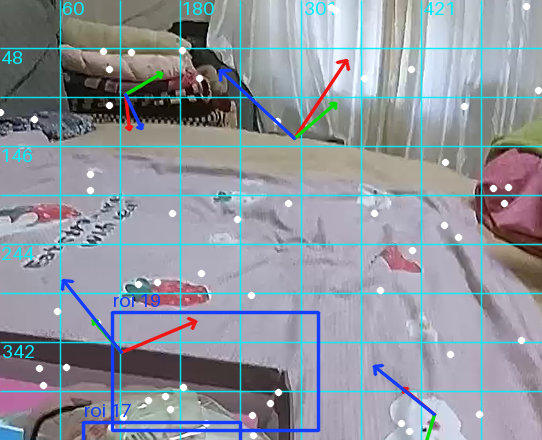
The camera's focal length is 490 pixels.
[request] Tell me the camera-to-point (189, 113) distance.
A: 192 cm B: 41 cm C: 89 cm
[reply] A
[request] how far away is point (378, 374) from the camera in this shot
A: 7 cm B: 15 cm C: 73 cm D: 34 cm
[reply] D
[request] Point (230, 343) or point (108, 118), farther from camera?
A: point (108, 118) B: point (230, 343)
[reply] A
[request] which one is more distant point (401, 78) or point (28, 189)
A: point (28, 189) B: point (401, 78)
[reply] B
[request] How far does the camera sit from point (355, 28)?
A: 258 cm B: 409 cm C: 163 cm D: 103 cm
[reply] A
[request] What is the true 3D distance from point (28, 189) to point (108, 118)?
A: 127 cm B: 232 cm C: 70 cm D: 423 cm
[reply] A
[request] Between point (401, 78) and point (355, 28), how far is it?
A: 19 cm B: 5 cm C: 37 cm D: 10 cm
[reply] C
